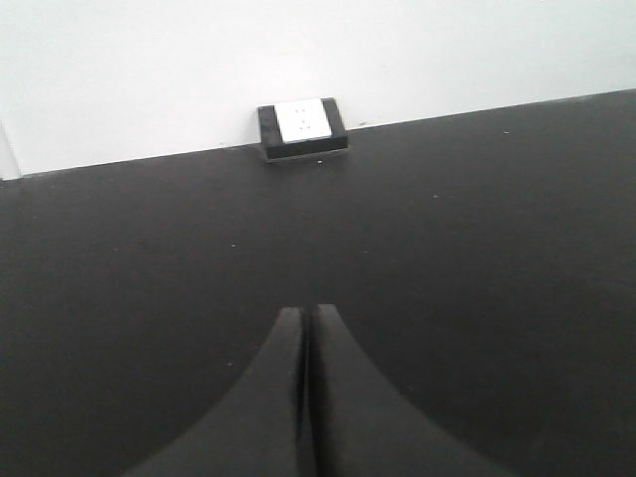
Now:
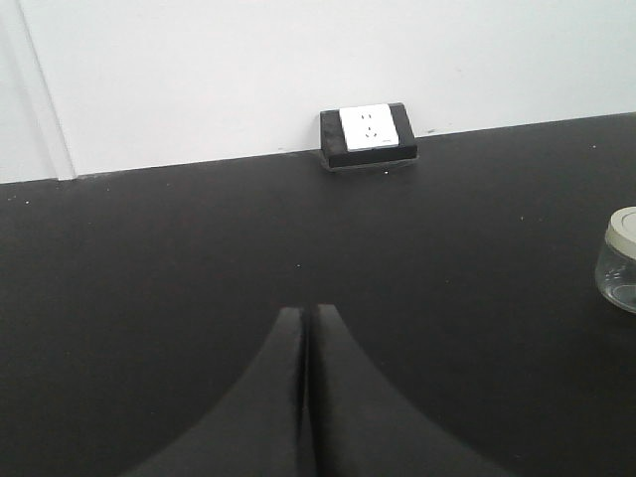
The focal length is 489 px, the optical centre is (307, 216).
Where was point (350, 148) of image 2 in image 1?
[286, 140]
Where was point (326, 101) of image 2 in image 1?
[262, 98]
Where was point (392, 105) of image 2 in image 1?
[324, 100]
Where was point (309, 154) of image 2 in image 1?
[248, 148]
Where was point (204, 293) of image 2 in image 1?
[144, 275]
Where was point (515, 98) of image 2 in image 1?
[437, 91]
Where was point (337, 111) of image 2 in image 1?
[272, 107]
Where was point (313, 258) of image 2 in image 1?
[247, 240]
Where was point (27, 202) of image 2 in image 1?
out of view
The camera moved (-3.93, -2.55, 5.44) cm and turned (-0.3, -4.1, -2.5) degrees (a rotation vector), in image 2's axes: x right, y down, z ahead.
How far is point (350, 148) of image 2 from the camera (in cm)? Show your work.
Match in image 1: (286, 140)
Lens distortion: small
Corrected for the turn = (286, 140) rotated by (0.3, 4.1, 2.5) degrees = (324, 137)
Disparity in x = 324 - 350 = -26 px
Pixels from centre = 324 - 307 = 17 px
Depth = (focal length * move right - pixels from centre * move ahead) / disparity = (489 * (-3.93) - 17 * 5.44) / (-26) = (-1921.77 - 92.48) / (-26) = -2014.25 / (-26) = 77.5 cm
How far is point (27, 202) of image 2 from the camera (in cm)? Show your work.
Match in image 1: out of view, so can't triangulate
Depth by eye ≈ 74.6 cm
